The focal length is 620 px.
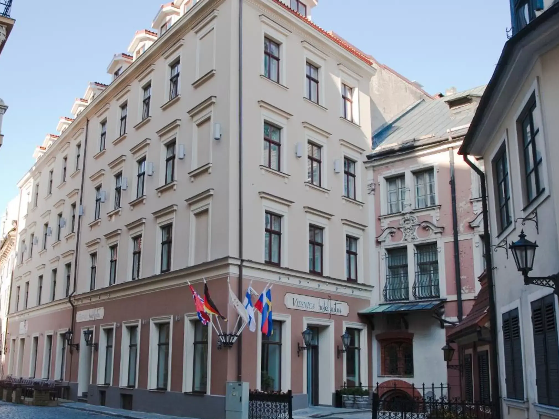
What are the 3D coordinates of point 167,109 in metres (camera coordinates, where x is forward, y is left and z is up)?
(26.24, 4.72, 4.23)

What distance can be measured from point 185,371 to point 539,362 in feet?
45.0

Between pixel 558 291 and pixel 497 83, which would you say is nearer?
pixel 558 291

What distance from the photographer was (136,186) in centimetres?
2773

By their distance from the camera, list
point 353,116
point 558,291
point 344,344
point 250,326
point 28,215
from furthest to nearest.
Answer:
point 28,215
point 353,116
point 344,344
point 250,326
point 558,291

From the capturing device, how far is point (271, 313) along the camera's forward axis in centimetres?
2127

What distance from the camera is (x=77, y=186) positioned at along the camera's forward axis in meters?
33.8

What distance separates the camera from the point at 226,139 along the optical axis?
22132mm

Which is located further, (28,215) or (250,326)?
(28,215)

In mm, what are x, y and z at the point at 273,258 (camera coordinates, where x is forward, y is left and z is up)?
(22615, 230, -1799)

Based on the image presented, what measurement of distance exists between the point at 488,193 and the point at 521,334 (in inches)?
163

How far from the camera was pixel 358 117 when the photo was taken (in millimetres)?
28770

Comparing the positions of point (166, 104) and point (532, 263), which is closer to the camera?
point (532, 263)

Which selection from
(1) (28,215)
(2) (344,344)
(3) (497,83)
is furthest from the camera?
(1) (28,215)

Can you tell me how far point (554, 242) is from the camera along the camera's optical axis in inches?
392

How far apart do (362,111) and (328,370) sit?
39.5ft

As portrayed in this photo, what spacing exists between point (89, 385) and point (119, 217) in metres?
7.83

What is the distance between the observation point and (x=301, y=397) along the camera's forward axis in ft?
72.1

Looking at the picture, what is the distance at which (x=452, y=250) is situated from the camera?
25.1m

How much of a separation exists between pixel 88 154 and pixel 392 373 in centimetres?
1944

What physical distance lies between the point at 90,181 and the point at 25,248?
43.7ft

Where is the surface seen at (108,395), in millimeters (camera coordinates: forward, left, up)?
(26045, 7323, -7967)

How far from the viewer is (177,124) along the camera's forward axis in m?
25.2
